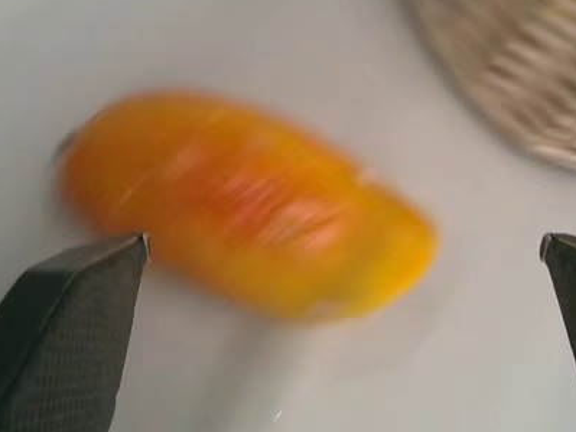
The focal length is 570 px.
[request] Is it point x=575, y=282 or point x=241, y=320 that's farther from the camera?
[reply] point x=241, y=320
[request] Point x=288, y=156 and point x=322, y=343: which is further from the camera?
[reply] point x=322, y=343
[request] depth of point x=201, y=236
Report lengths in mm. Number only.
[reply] 151
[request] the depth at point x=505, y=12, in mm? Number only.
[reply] 195
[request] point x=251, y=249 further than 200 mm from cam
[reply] no
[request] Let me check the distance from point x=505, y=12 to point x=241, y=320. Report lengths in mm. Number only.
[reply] 139
